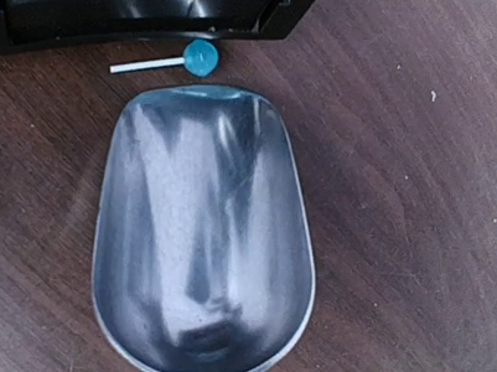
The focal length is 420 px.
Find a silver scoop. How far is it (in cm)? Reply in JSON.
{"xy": [205, 277], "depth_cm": 12.1}
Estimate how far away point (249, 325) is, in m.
0.110
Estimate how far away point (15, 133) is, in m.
0.147
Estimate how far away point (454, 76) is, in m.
0.223
